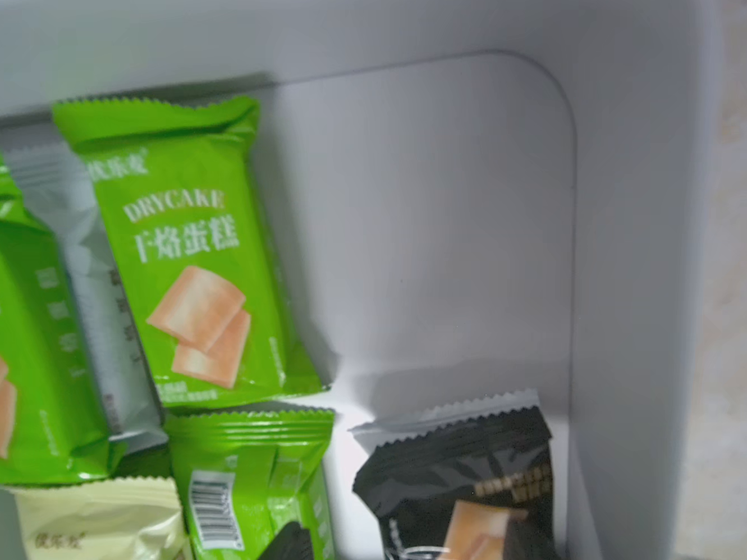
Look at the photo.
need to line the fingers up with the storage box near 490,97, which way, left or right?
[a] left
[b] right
[b]
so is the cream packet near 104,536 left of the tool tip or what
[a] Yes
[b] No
[a]
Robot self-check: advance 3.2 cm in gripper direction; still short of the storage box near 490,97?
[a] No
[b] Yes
[b]
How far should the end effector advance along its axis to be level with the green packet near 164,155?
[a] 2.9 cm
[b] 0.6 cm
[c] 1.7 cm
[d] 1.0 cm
[a]
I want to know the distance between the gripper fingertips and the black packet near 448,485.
1.4 cm.
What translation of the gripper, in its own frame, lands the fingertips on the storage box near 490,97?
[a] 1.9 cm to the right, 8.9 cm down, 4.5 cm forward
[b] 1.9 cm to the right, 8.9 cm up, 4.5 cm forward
[b]
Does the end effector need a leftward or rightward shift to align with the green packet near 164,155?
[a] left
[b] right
[a]
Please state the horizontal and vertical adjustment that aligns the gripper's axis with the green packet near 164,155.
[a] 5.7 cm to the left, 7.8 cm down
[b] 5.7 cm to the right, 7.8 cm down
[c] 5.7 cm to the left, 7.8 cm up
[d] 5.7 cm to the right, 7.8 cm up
[c]
